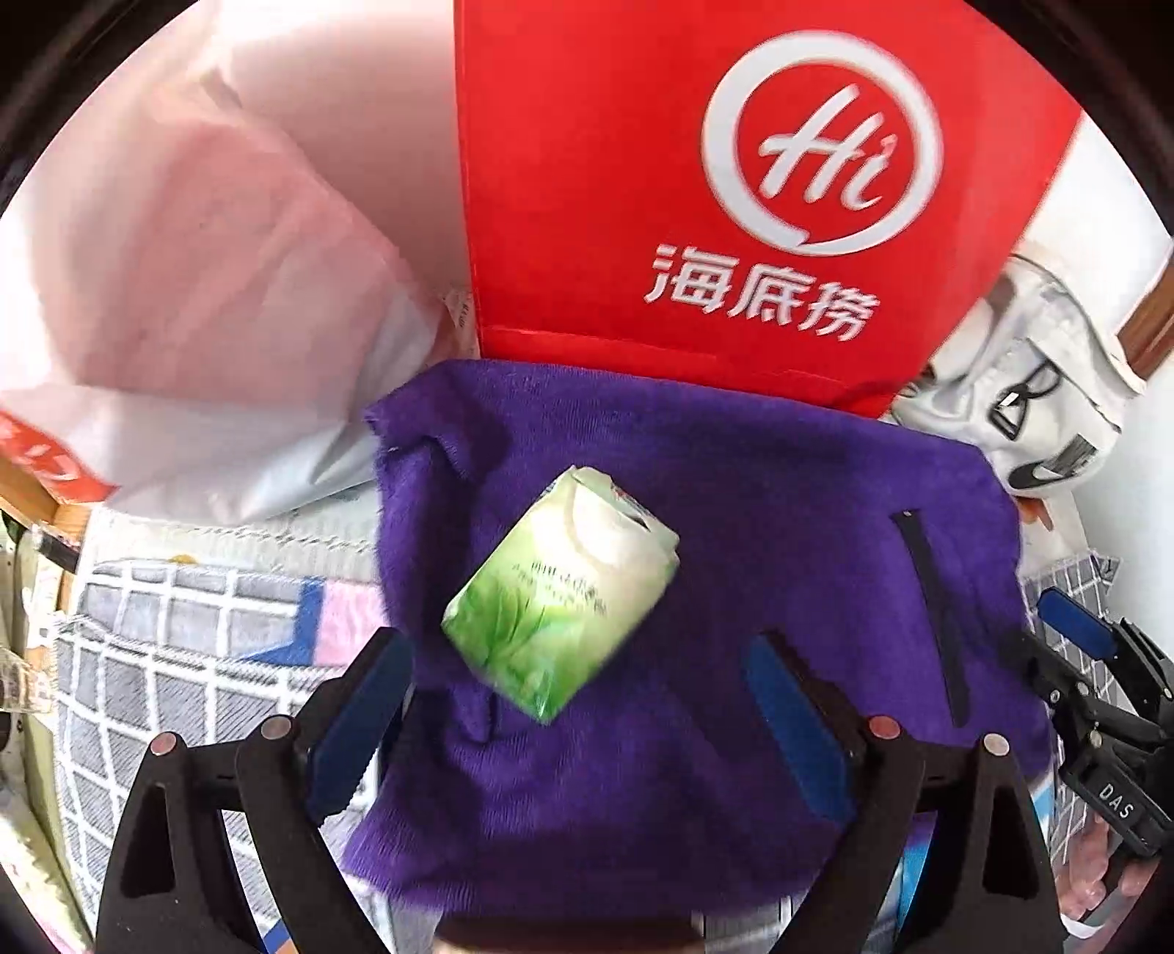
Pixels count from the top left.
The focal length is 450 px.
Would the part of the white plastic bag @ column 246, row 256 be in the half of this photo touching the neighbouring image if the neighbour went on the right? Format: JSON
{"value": "no"}
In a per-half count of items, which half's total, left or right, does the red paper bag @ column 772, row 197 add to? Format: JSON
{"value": "right"}
